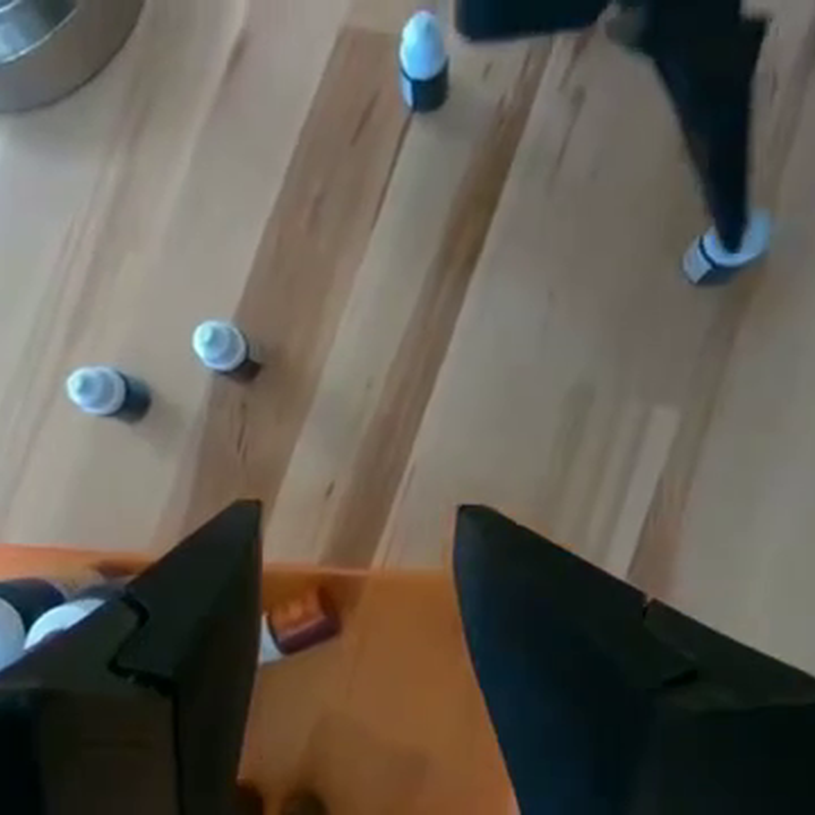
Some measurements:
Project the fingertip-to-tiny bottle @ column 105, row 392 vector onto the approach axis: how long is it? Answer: ~6.7 inches
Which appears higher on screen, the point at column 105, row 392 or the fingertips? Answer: the point at column 105, row 392
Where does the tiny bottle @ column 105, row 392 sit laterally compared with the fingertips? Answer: 3.4 inches left
